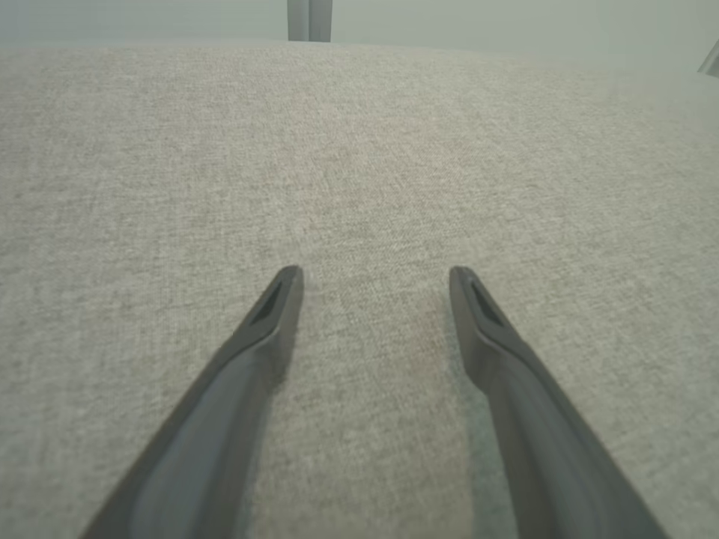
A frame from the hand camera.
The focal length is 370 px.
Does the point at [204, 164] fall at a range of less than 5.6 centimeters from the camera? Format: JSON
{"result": false}
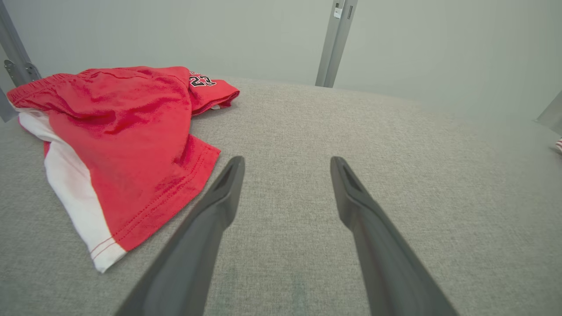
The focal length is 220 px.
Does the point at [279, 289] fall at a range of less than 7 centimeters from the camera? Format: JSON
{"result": false}
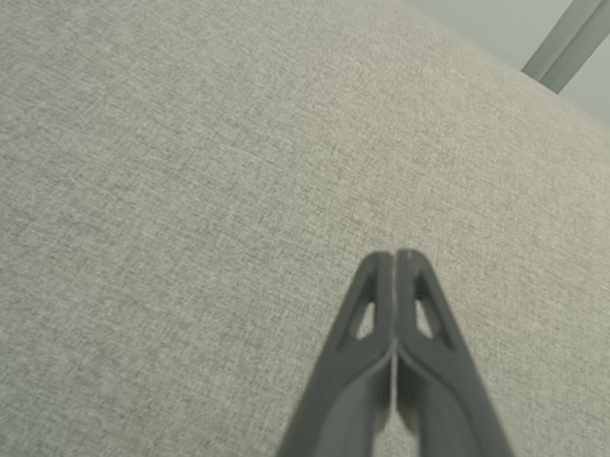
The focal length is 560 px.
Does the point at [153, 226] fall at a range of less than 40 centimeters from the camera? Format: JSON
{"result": true}
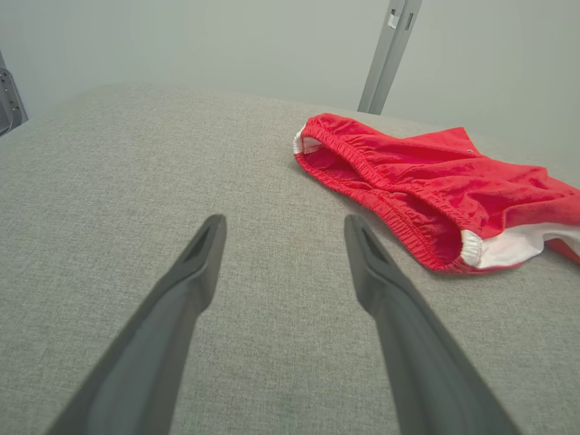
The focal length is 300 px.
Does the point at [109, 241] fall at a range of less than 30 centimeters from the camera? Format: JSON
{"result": true}
